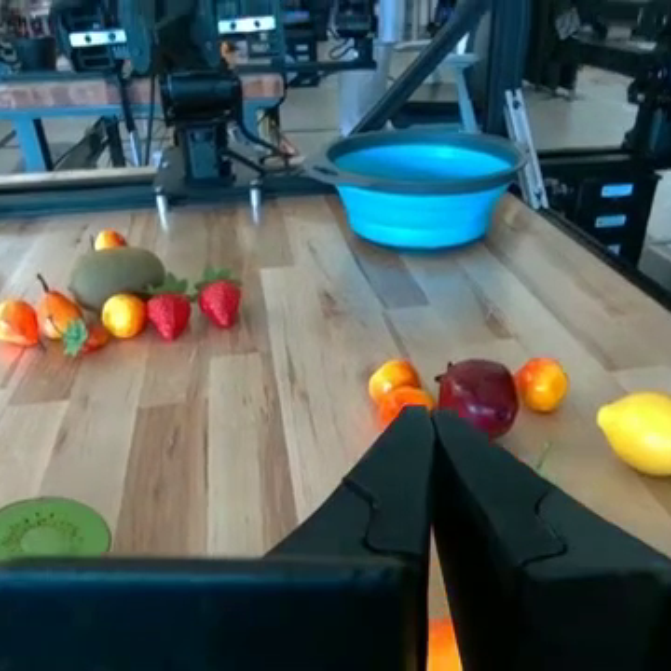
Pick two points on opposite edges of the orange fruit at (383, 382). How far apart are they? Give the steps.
Real size ≈ 3.1 cm
Edge pixels: (367, 389), (414, 370)
Apparent size = √((414 − 367)² + (389 − 370)²) = 51 px
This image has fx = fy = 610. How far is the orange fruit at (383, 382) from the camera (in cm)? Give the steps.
Depth = focal length × real size ÷ apparent size = 610 × 3.1 ÷ 51 = 37.1 cm
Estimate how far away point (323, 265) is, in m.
0.576
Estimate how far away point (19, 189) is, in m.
0.732
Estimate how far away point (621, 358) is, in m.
0.432
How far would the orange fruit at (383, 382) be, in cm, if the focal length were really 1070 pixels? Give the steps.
Depth = focal length × real size ÷ apparent size = 1070 × 3.1 ÷ 51 = 65.0 cm
